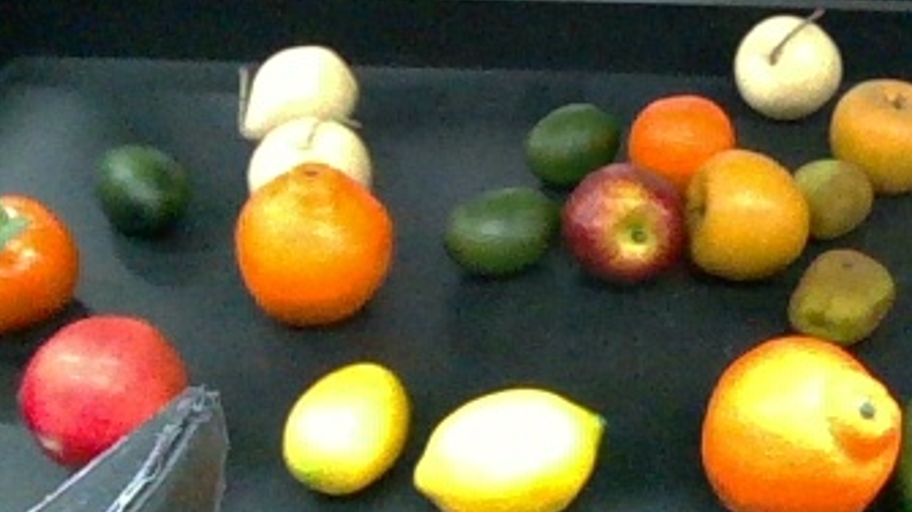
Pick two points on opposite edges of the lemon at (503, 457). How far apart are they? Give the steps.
True span ≈ 7.7 cm
Endpoints: (438, 425), (577, 495)
Span in the image = √((577 − 438)² + (495 − 425)²) = 156 px
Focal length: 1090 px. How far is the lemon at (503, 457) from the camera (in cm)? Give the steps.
Depth = focal length × true span / span in the image = 1090 × 7.7 / 156 = 53.8 cm
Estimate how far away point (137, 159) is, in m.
0.77
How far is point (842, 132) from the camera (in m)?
0.84
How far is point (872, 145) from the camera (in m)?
0.81
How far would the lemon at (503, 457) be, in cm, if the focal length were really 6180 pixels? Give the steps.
Depth = focal length × true span / span in the image = 6180 × 7.7 / 156 = 305.0 cm
